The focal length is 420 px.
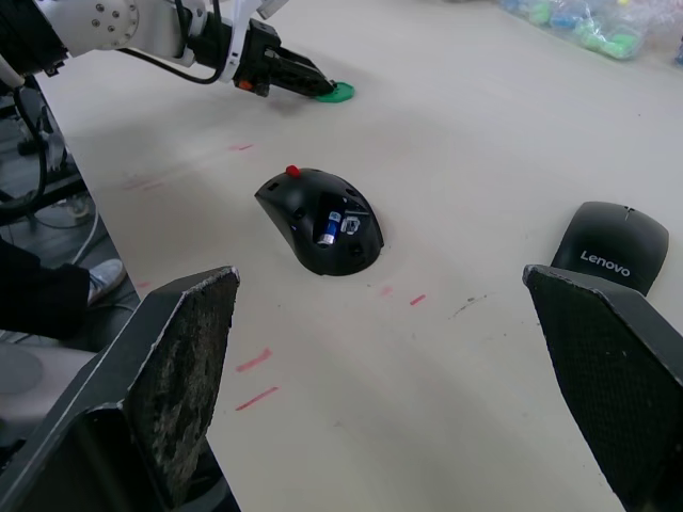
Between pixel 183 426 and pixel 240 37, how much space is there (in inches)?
15.01

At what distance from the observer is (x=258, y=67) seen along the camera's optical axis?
398 mm

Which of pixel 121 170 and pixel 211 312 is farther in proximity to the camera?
pixel 121 170

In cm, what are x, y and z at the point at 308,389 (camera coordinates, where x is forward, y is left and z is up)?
(21.0, 1.8, -7.1)

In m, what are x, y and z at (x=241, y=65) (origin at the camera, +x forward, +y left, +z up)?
(0.390, 0.096, 0.173)

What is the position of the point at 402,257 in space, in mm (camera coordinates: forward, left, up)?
(275, -39, -5)

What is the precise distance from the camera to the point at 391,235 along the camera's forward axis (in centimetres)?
29.1

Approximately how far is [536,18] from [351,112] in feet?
1.272

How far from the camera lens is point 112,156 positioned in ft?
1.247

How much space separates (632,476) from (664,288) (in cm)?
23.0

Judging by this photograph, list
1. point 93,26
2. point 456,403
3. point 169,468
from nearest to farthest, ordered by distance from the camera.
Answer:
point 169,468 < point 456,403 < point 93,26

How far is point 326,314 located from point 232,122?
0.847 ft

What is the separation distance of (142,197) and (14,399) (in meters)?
0.206

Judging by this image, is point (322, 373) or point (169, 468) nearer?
point (169, 468)

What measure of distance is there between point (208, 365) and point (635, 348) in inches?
2.92

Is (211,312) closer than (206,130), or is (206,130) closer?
(211,312)

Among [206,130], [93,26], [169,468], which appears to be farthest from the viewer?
[206,130]

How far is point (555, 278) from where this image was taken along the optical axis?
90 mm

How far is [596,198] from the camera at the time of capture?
0.308 m

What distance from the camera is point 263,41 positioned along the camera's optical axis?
387 mm

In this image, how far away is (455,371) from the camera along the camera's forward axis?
0.213 m

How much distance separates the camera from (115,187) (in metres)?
0.345

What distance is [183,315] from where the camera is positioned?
70 mm
